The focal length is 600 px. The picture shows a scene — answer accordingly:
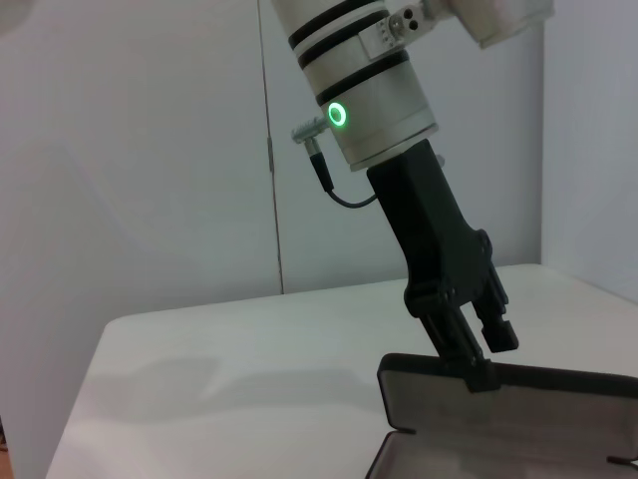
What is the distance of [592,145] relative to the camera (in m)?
0.703

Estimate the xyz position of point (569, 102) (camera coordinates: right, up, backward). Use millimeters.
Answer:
(293, 167, -732)

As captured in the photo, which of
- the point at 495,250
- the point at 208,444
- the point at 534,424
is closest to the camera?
the point at 534,424

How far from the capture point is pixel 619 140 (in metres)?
0.660

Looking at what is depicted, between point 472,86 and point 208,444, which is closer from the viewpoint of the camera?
point 208,444

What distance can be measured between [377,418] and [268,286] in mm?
373

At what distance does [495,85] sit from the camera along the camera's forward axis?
0.788 meters

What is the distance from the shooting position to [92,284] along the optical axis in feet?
2.550

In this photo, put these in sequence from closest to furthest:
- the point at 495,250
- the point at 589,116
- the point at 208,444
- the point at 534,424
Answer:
the point at 534,424 < the point at 208,444 < the point at 589,116 < the point at 495,250

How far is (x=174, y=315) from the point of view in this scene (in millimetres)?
734

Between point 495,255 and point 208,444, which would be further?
point 495,255

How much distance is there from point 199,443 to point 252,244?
14.83 inches

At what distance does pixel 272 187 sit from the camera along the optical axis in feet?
2.571

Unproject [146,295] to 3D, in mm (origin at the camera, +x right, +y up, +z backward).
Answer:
(-235, -71, -793)

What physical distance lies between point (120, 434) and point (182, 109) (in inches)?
16.15

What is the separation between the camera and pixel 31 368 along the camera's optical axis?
793 mm

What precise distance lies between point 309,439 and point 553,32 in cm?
57.5

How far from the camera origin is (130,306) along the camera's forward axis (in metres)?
0.793

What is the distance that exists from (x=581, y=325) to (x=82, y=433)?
491 mm

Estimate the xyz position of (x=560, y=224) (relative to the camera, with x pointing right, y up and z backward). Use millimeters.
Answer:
(303, 23, -784)

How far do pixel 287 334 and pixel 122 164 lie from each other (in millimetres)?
299

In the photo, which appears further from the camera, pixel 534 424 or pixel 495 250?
pixel 495 250

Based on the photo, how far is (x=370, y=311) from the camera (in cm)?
71.8
